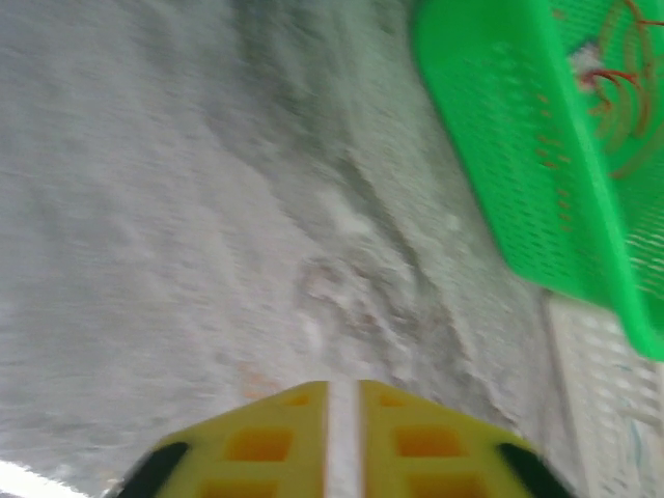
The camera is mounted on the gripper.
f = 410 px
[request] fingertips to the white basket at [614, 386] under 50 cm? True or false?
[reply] True.
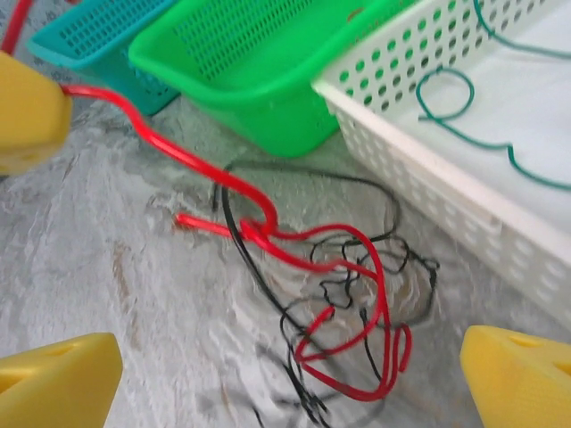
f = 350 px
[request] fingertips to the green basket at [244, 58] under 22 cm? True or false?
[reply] False.
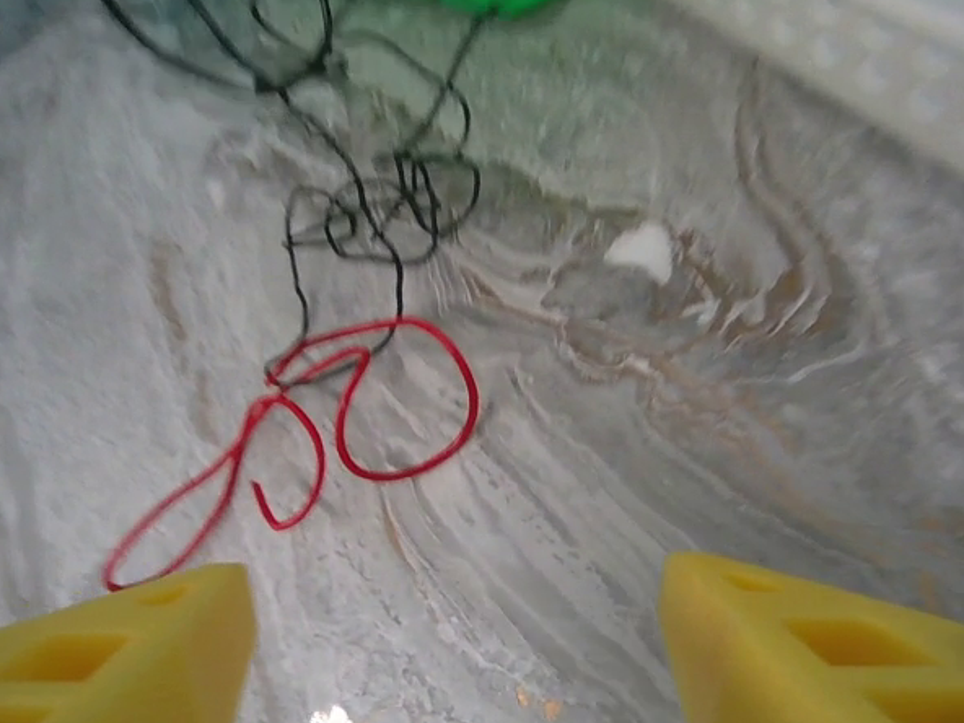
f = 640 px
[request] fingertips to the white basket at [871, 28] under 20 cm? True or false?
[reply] True.
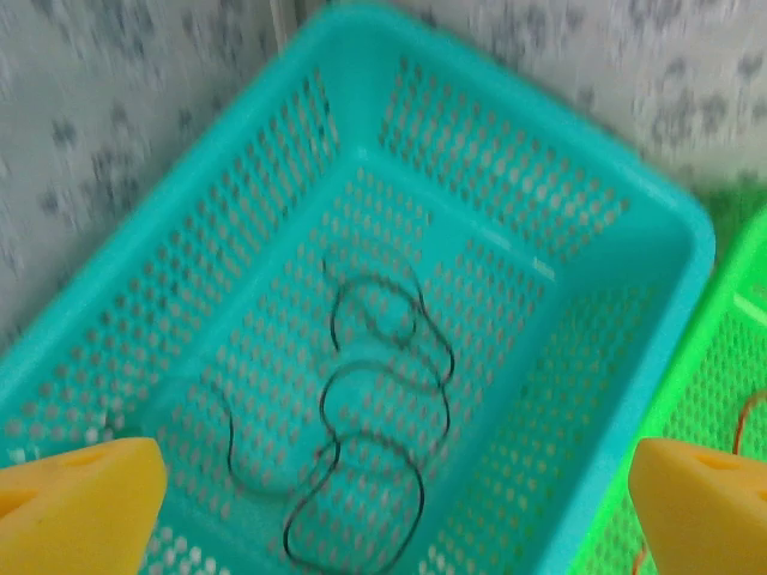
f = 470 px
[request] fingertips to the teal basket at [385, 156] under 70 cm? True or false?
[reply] True.
